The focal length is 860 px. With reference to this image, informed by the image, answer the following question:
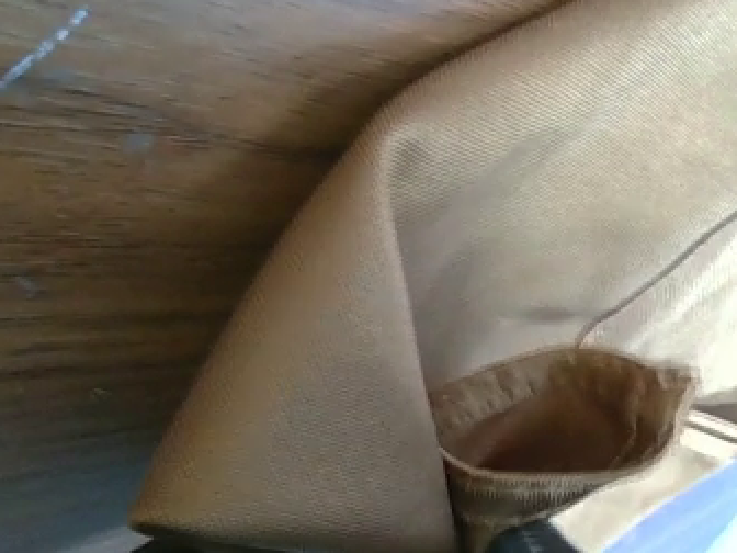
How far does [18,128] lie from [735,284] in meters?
0.208

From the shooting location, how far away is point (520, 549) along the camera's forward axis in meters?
0.101

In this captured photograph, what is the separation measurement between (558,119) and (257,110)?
5.1 centimetres

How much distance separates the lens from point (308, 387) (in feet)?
0.350

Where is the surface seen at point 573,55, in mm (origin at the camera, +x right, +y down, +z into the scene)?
(31, -33, 128)

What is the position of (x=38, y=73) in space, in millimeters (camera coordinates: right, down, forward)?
(-33, -20, 89)

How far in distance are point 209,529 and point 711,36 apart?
0.114 meters

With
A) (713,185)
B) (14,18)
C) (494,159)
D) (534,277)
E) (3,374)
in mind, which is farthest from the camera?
(713,185)

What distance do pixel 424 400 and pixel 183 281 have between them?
1.43 inches

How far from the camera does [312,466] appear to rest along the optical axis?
0.106 metres

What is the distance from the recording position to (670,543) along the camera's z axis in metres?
0.455

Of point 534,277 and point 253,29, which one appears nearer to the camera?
point 253,29

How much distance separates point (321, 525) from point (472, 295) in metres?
0.061

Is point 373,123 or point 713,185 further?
point 713,185

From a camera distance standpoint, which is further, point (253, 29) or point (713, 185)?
point (713, 185)

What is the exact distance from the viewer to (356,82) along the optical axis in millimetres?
115

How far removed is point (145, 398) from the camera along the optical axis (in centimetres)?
12.5

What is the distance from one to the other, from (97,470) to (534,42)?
90 mm

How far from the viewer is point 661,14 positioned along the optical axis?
134 millimetres

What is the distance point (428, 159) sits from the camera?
12.2 centimetres

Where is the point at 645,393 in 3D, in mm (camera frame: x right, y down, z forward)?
(43, 18, 128)

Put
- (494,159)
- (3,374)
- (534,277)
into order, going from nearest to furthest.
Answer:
(3,374) → (494,159) → (534,277)

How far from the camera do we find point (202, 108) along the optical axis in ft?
0.338
